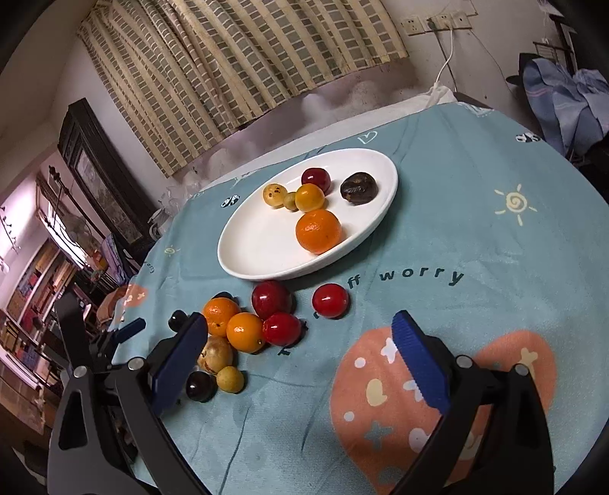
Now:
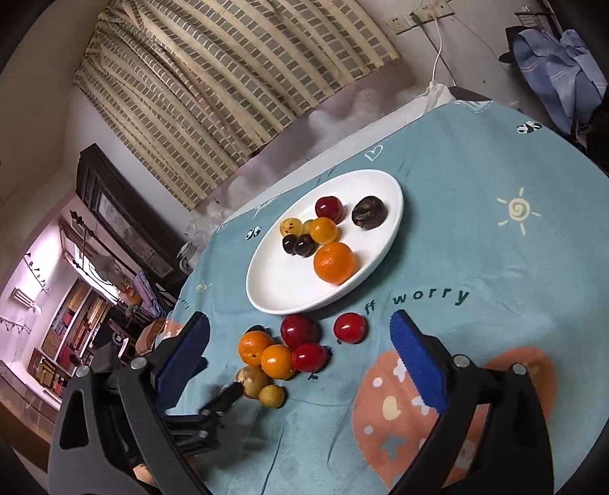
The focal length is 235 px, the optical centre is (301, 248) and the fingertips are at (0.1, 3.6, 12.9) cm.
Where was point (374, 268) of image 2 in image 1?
[361, 241]
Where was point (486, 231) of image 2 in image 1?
[483, 218]
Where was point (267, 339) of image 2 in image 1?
[235, 308]
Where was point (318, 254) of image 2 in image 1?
[303, 219]
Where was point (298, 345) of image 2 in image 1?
[271, 314]
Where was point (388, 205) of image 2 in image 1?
[380, 184]
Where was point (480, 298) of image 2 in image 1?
[476, 280]
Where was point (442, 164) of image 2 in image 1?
[440, 153]
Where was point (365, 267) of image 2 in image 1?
[351, 239]
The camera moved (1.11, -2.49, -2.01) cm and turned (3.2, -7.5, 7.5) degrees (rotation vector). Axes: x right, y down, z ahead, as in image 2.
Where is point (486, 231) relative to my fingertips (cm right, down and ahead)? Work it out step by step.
In image 1: (483, 218)
Lens distortion: noticeable, but triangulation still works here
With the camera's turn undone = (483, 218) rotated by (-3.2, 7.5, -7.5) degrees = (530, 200)
Parallax in x = 530 - 486 = 44 px
Pixels from centre = 530 - 301 = 229 px
Depth = (focal length * move right - pixels from centre * move ahead) / parallax = (235 * 1.11 - 229 * (-2.01)) / 44 = (260.85 - (-460.29)) / 44 = 721.14 / 44 = 16.4 cm
Right of the camera: about 16.9 cm
Down from the camera: about -1.5 cm
Offset = (right, down, depth) - fingertips = (16.9, -1.5, 16.4) - (0.1, 3.6, 12.9) = (16.8, -5.1, 3.5) cm
Between the fingers? no
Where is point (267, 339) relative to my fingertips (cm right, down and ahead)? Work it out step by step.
In image 1: (235, 308)
Lens distortion: too large to triangulate
Estimated depth: about 25.2 cm
Right of the camera: about -3.9 cm
Down from the camera: about 10.4 cm
Offset = (right, down, depth) - fingertips = (-3.9, 10.4, 25.2) - (0.1, 3.6, 12.9) = (-4.0, 6.8, 12.3) cm
Between the fingers? no
